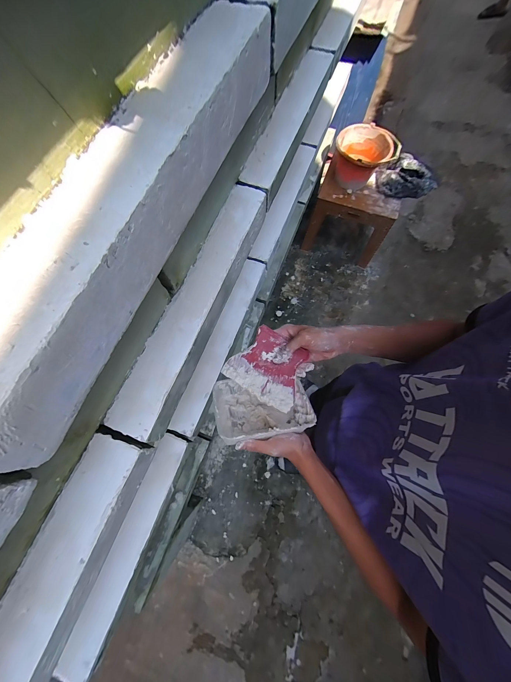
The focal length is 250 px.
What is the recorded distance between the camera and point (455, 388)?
0.890 ft

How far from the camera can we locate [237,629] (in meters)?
1.161

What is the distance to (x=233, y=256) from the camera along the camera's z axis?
1.760ft

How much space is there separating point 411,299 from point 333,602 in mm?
1723

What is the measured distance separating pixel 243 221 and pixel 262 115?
29.8 cm

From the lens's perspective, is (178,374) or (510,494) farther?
(178,374)

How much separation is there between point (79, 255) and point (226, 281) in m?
0.351

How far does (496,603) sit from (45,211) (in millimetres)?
495

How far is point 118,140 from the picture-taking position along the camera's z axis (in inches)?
9.91

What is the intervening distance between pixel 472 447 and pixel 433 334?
21.8 centimetres

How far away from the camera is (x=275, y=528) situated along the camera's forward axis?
4.185ft

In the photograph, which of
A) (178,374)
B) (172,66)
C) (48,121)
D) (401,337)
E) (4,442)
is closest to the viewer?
(4,442)

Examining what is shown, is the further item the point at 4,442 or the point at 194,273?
the point at 194,273

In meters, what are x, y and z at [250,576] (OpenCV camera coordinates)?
(-0.023, 1.175, 1.224)

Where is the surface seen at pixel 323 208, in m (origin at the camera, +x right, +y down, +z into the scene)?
(0.396, -0.765, 1.420)

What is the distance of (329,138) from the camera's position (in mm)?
1395

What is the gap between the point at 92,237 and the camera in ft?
0.703

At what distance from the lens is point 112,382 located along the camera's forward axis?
43.7cm

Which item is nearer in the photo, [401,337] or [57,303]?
[57,303]

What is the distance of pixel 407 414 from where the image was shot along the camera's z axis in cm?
34.8

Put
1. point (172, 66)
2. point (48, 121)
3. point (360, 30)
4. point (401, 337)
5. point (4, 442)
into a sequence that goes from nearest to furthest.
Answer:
1. point (4, 442)
2. point (48, 121)
3. point (172, 66)
4. point (401, 337)
5. point (360, 30)

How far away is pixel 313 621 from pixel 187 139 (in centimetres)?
180.9

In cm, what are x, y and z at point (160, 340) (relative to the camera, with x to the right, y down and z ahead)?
(-18.5, 0.0, 47.7)
